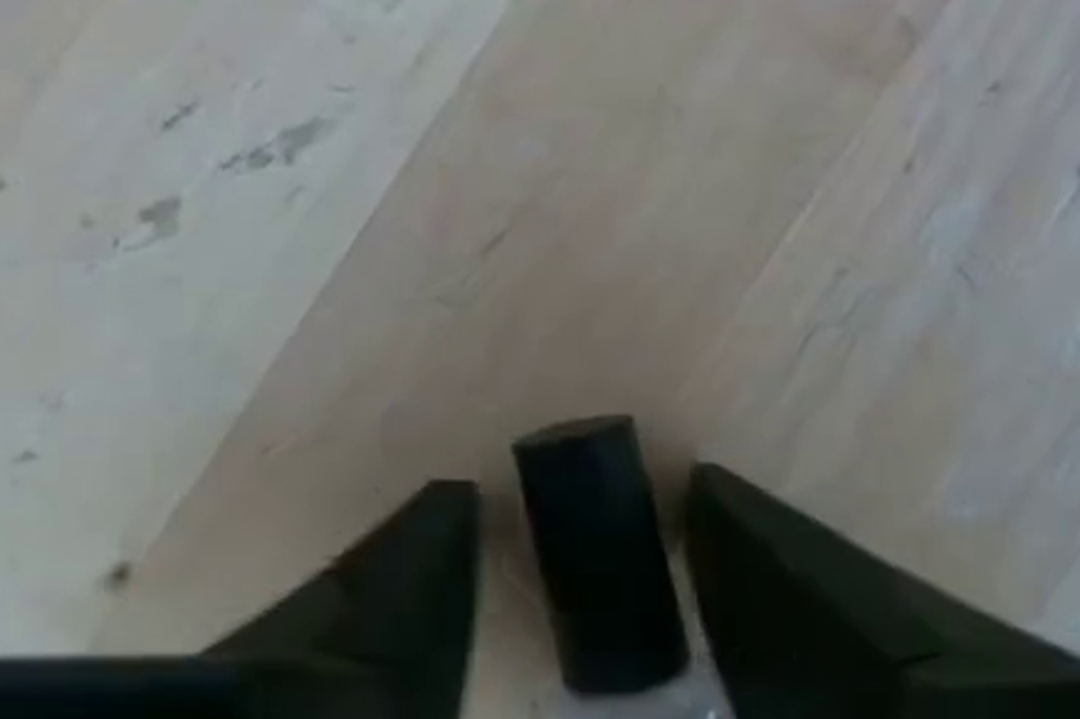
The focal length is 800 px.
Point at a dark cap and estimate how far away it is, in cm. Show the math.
Pixel: (579, 458)
Endpoints: (572, 424), (631, 689)
Size in pixels = √((631 − 572)² + (689 − 424)²) = 271 px
Physical size ≈ 3.2 cm
Depth = focal length × physical size ÷ size in pixels = 800 × 3.2 ÷ 271 = 9.4 cm
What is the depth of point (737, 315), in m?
0.10
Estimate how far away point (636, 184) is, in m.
0.10
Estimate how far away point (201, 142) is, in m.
0.10
